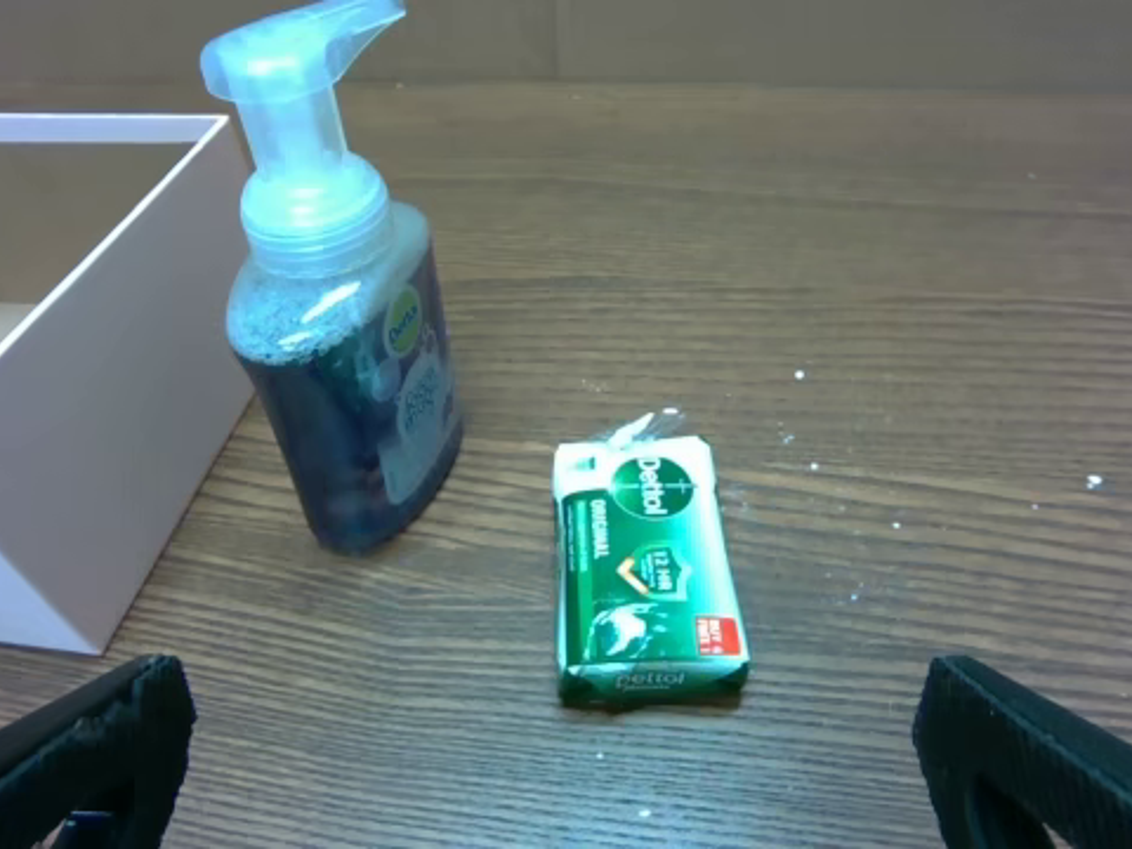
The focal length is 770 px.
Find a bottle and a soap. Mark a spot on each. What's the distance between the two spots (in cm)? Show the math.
Bottle: at (338, 307), depth ≈ 22.1 cm
Soap: at (652, 640), depth ≈ 22.0 cm
Gap in the image plane ≈ 13.2 cm
Depth gap = 22.1 − 22.0 = 0.1 cm
Straight-line distance = √(gap in the image plane² + depth gap²) = √(13.2² + 0.1²) = 13.2 cm
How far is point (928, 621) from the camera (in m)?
0.248
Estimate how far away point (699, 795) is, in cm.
21.5
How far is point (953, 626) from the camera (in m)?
0.247
